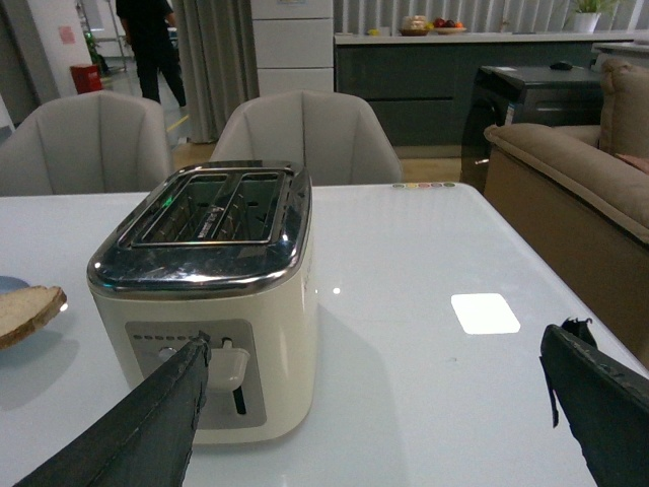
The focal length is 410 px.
Query: Which lies at a shorter distance from the camera: the bread located at (28, 306) or the toaster located at (209, 295)? Answer in JSON.
Result: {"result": "toaster"}
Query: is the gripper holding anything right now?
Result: No, the gripper's fingers are open with nothing between them.
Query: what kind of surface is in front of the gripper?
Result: a glossy white tabletop
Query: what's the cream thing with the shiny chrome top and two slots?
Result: It's a two-slot toaster.
